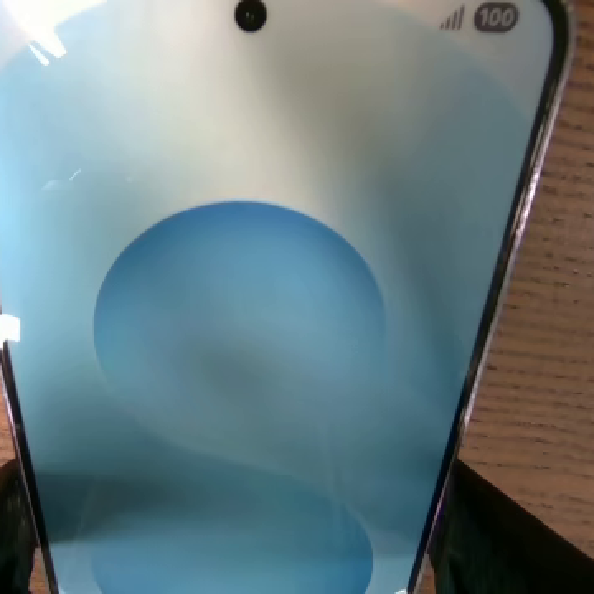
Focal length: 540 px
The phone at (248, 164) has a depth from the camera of 6 centimeters.
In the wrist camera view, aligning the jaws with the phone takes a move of 0 centimeters to the right and 6 centimeters up.
